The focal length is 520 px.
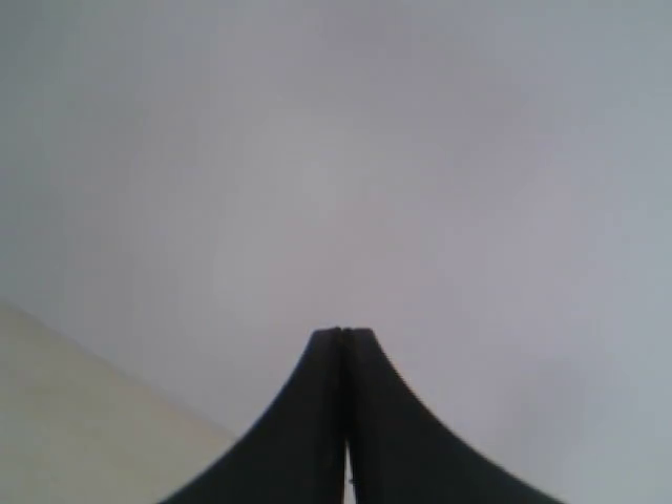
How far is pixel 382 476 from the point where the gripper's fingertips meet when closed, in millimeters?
56

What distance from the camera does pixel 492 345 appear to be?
57.3cm

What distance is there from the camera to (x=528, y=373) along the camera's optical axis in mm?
576

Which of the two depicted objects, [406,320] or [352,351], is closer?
[352,351]

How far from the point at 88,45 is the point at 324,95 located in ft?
0.82

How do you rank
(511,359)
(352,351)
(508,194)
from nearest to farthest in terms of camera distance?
(352,351)
(508,194)
(511,359)

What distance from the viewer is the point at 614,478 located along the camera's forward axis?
592 mm

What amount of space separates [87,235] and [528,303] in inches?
19.45

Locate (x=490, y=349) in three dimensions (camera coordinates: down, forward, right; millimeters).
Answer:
(133, 574, 173)

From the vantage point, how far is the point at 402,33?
50.5cm

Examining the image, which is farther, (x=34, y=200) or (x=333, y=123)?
(x=34, y=200)

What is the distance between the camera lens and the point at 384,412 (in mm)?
80

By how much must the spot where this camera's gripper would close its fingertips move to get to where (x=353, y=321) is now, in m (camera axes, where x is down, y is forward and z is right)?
(0.074, 0.464, 0.020)

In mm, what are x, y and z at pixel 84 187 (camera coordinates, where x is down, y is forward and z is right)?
(-45, 575, -276)

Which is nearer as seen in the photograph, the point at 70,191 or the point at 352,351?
the point at 352,351

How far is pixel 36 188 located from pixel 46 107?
0.299 ft

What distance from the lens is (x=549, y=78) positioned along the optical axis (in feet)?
1.65

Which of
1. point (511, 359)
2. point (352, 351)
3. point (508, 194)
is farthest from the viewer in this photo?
point (511, 359)

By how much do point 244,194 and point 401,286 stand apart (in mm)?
199

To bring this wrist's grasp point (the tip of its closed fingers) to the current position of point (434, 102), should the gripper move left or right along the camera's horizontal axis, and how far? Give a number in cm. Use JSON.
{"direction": "right", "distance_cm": 9.8}

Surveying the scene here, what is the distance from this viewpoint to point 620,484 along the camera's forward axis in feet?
1.95

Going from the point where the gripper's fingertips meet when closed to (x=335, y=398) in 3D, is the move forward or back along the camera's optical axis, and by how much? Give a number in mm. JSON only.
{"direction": "back", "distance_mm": 30}

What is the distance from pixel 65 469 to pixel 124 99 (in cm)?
36.8

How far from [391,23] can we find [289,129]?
14.4 cm

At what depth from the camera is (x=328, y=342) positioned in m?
0.11

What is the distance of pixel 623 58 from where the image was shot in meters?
0.49

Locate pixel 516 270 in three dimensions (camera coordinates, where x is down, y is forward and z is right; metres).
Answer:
(0.044, 0.550, 0.193)
